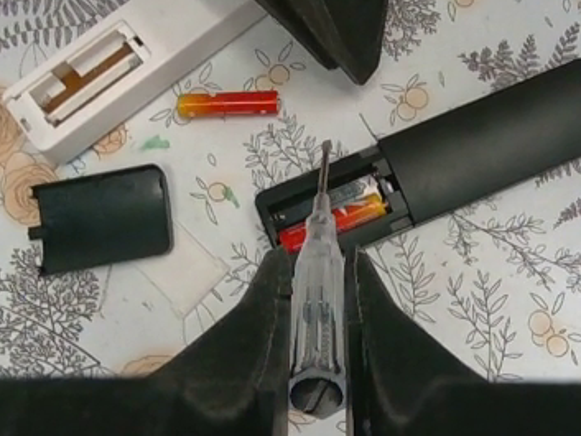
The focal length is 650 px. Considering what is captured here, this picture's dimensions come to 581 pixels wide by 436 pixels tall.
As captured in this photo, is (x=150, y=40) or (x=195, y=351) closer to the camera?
(x=195, y=351)

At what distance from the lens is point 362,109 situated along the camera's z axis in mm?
275

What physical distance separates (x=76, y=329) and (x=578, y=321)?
0.656ft

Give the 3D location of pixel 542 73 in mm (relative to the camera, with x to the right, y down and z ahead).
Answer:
(104, -59, 257)

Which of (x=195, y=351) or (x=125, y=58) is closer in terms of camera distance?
(x=195, y=351)

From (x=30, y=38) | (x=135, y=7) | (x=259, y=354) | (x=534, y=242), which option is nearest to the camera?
(x=259, y=354)

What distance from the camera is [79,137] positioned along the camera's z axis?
274mm

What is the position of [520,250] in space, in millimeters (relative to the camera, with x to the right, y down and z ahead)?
(92, 13, 255)

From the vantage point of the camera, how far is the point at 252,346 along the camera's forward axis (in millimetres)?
91

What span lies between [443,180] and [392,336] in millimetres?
168

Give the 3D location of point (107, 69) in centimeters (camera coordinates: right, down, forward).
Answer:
(-7.9, -6.4, 28.1)

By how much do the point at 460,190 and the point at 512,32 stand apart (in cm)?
8.0

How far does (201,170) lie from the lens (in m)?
0.28

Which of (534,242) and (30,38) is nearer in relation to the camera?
(534,242)

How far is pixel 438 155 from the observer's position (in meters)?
0.25

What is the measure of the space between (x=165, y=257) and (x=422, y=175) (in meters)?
0.11

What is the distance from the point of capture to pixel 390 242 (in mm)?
262

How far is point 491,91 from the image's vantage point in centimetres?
27.0

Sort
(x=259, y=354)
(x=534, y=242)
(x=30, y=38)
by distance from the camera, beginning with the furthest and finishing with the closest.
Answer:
(x=30, y=38), (x=534, y=242), (x=259, y=354)

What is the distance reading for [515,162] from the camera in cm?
25.0

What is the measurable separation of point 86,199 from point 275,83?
0.308ft

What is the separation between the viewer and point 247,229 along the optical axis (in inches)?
10.65

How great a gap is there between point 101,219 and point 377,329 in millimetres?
196
